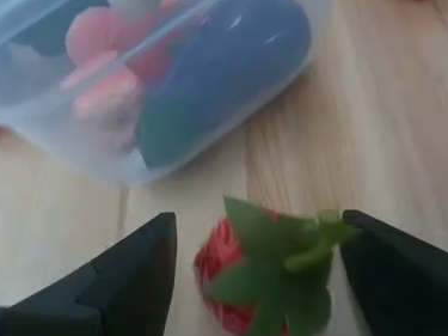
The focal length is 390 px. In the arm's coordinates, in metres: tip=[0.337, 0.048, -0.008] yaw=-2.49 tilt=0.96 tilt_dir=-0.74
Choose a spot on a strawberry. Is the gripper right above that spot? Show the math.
Strawberry: pixel (265, 270)
Where the gripper would land: (261, 225)
Error right in the image ≈ 0.003 m
Error up in the image ≈ -0.017 m
Image right, in the arm's axes = (cos(yaw), sin(yaw)) = (cos(-2.49), sin(-2.49)) = (-0.795, -0.606)
Image up, in the arm's axes = (-sin(yaw), cos(yaw)) = (0.606, -0.795)
Move = error right × image right + error up × image up = 0.003 × (-0.795, -0.606) + (-0.017) × (0.606, -0.795) = (-0.013, 0.012) m
Goal = tip + move = (0.337, 0.048) + (-0.013, 0.012) = (0.324, 0.060) m
Distance to move = √((-0.013)² + 0.012²) = 0.018 m
Lined up (within 0.02 m)? 0.018 < 0.02, so yes
